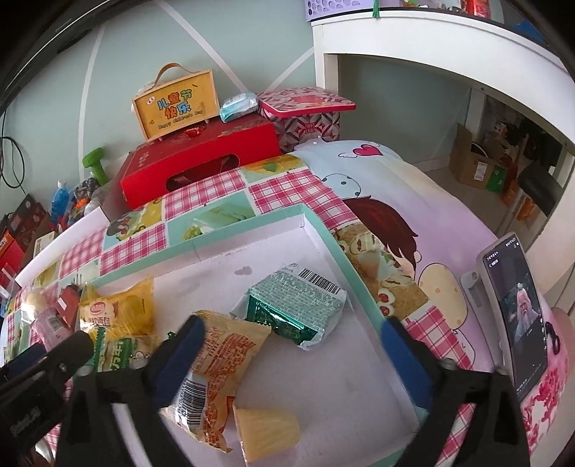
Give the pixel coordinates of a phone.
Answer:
(518, 316)

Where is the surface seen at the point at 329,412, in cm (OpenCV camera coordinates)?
(2.6, 10.9, 12.2)

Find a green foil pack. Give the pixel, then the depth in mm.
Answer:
(298, 307), 142 mm

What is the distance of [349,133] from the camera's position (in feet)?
2.398

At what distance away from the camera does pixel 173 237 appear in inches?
9.79

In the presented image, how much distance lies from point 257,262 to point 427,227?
0.625 feet

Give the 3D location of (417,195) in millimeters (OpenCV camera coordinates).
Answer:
(166, -77, 252)

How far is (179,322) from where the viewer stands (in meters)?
0.177

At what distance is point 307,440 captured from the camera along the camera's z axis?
0.361 feet

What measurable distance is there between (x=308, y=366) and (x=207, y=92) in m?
0.561

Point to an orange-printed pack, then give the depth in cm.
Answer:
(219, 363), 11.8 cm

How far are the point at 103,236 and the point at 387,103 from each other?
0.994m

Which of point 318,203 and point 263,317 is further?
point 318,203

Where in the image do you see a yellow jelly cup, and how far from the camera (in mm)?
(265,429), 94 mm

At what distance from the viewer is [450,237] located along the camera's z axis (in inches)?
8.08

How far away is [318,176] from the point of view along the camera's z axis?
295mm

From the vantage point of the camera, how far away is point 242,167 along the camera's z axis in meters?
0.328

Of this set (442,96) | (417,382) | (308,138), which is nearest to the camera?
(417,382)

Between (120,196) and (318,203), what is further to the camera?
(120,196)

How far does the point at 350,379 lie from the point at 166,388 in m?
0.121

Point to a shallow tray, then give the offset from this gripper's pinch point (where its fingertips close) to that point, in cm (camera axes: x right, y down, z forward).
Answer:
(354, 277), offset (4.6, -1.9, 3.2)

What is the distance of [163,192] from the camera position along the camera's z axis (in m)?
0.362
